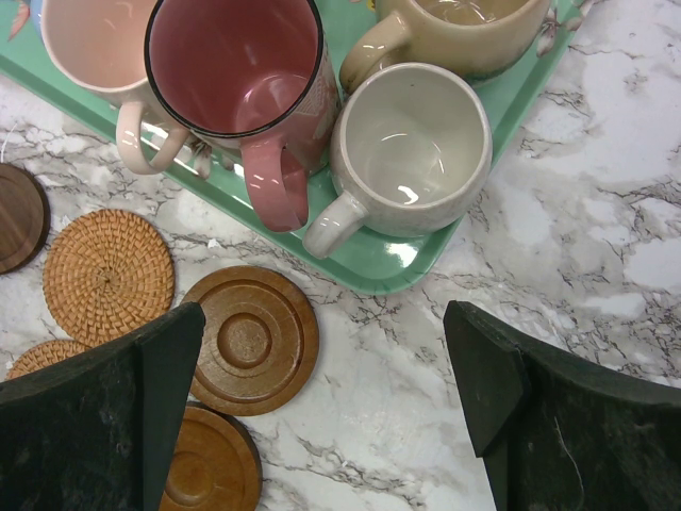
Prompt: Looking at the cream-white cup at [412, 135], how wide is it?
A. 6 cm
B. 8 cm
Response: B

